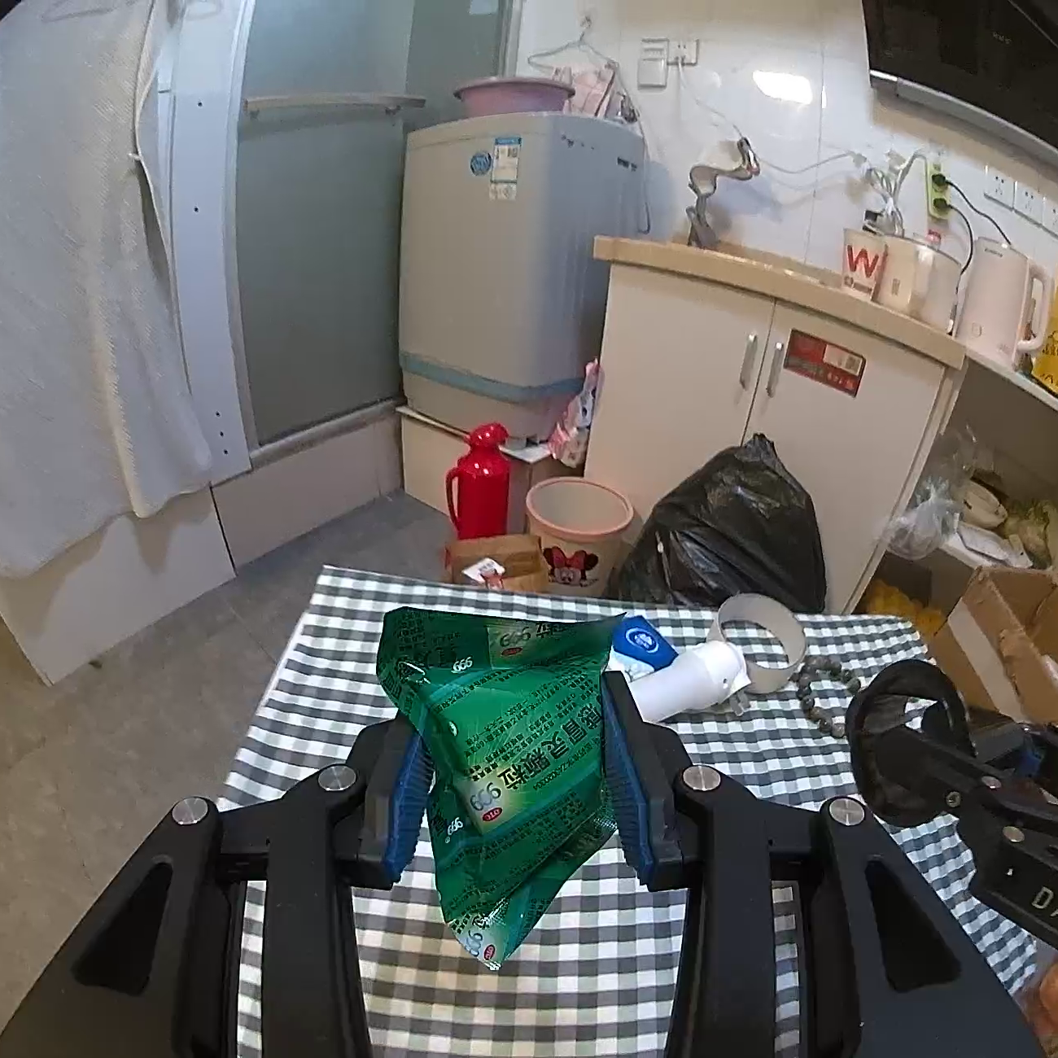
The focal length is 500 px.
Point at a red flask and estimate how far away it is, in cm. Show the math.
Pixel: (478, 512)
Edge pixels: (445, 481), (509, 481)
Apparent size = 509 − 445 = 64 px
Actual size ≈ 14.6 cm
Distance = focal length × actual size / apparent size = 500 × 14.6 / 64 = 114.1 cm
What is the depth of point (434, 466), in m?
1.386
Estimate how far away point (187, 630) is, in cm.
101.2
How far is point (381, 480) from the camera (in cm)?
146.6
